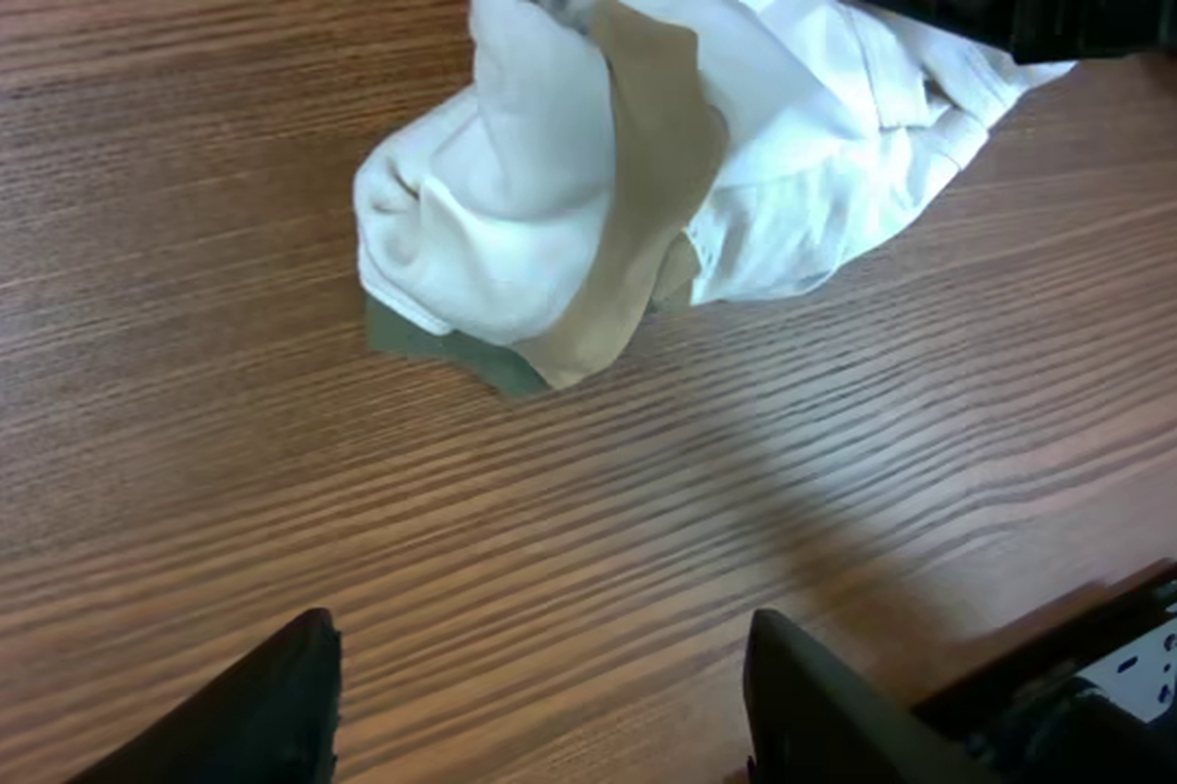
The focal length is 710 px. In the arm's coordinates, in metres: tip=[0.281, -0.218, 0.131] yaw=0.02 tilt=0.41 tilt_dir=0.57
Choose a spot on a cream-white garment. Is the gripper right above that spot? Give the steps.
Cream-white garment: at (491, 258)
Spot straight below the gripper: (391, 394)
Error right in the image ~ 0.020 m
Error up in the image ~ 0.046 m
Image right, in the arm's axes = (cos(yaw), sin(yaw)) = (cos(0.02), sin(0.02)) = (1.000, 0.020)
Image up, in the arm's axes = (-sin(yaw), cos(yaw)) = (-0.020, 1.000)
Move = error right * image right + error up * image up = 0.020 * (1.000, 0.020) + 0.046 * (-0.020, 1.000) = (0.019, 0.046) m
Goal = tip + move = (0.281, -0.218) + (0.019, 0.046) = (0.300, -0.172) m
Length of the move = sqrt(0.019**2 + 0.046**2) = 0.050 m
Lined up (within 0.02 m)? 0.050 >= 0.02, so no
